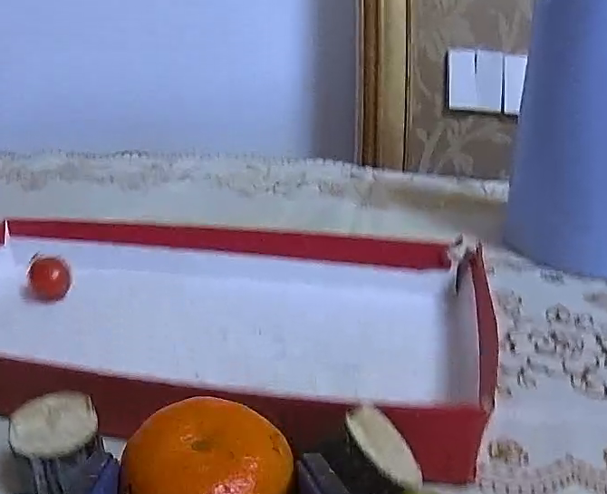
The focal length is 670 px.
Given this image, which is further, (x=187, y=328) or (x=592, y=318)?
(x=592, y=318)

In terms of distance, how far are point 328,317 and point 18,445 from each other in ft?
0.68

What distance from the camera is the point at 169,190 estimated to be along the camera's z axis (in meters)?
0.66

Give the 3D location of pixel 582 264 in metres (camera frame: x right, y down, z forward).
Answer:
(0.208, 0.009, 0.472)

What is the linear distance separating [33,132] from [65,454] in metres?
1.03

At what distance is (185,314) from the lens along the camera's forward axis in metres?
0.38

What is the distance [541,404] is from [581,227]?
0.21 meters

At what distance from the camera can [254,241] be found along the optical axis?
0.43 metres

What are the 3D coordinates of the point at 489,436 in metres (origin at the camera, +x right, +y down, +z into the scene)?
(0.082, 0.080, 0.278)

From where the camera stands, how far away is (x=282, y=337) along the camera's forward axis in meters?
0.36

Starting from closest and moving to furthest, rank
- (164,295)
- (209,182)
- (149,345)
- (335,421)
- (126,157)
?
1. (335,421)
2. (149,345)
3. (164,295)
4. (209,182)
5. (126,157)

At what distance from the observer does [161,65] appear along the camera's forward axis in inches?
42.84

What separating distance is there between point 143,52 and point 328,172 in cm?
49.7

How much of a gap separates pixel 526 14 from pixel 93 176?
687mm

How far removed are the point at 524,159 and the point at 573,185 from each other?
2.18 inches

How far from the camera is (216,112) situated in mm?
1111

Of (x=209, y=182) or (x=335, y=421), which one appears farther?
(x=209, y=182)

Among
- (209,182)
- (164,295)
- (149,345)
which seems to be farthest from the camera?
(209,182)

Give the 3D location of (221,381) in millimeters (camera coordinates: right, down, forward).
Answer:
(-38, 63, 313)

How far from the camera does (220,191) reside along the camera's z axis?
0.66 m

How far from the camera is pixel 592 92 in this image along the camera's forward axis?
1.465ft

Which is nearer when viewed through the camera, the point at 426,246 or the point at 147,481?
the point at 147,481

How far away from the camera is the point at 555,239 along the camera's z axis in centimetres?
48.4
